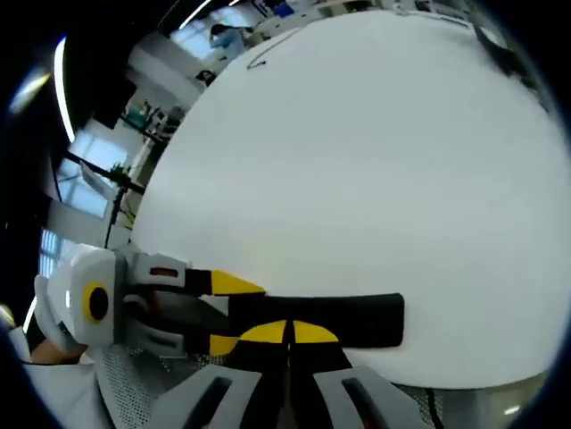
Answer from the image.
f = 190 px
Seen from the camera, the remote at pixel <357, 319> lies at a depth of 4.4 in.
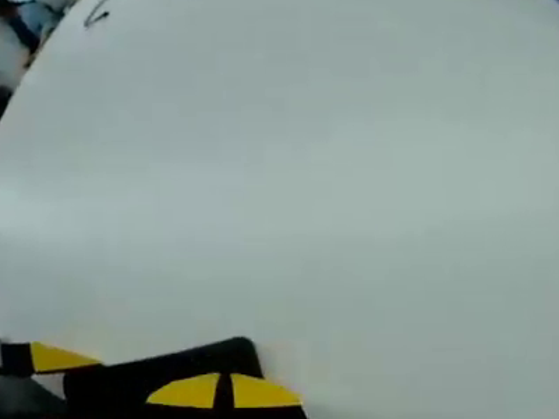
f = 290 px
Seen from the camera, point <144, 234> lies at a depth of 7.2 in.
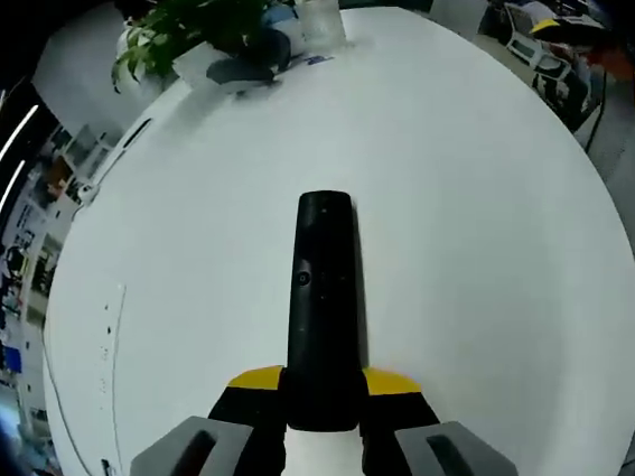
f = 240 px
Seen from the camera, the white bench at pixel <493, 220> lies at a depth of 5.7 in.
